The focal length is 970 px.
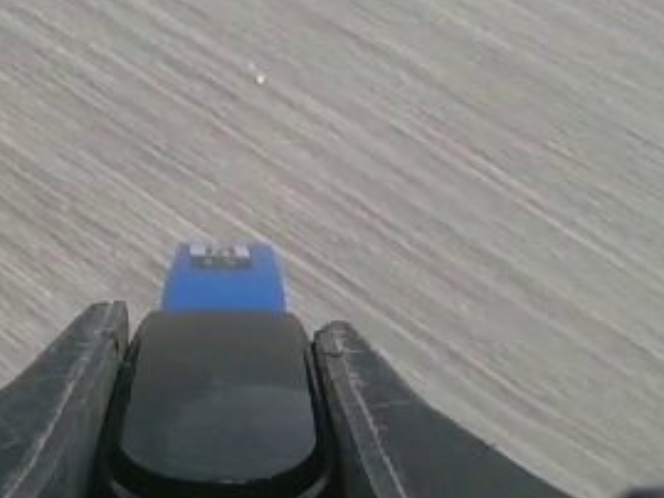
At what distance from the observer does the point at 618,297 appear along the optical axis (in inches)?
11.67

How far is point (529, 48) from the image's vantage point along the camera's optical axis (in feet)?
1.167

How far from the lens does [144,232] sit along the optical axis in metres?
0.268

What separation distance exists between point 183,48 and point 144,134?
0.135 feet

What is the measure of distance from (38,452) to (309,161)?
0.215m

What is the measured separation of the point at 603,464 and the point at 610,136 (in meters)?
0.124

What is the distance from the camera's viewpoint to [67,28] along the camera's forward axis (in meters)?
0.308

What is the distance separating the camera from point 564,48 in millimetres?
360

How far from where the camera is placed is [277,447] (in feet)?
0.355

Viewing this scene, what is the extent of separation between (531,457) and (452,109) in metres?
0.123

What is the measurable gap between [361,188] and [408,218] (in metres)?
0.017

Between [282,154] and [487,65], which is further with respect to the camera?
[487,65]

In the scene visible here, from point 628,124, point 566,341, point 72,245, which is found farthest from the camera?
point 628,124

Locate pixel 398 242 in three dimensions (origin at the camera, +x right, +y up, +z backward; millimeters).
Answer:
(19, 2, -288)

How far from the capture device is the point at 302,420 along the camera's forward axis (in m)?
0.115

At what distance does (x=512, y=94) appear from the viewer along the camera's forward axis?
1.112ft

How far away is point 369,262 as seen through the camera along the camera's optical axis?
28.1cm

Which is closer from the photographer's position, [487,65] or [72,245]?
[72,245]

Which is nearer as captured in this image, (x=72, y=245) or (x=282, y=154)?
(x=72, y=245)

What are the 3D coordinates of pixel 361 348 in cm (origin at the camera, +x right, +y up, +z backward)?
(0.4, -1.3, -13.0)

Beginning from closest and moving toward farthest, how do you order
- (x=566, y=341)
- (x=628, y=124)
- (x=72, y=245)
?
(x=72, y=245) < (x=566, y=341) < (x=628, y=124)

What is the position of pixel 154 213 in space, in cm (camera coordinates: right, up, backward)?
(-5.1, 1.0, -27.3)

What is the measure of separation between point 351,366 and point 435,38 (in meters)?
0.245
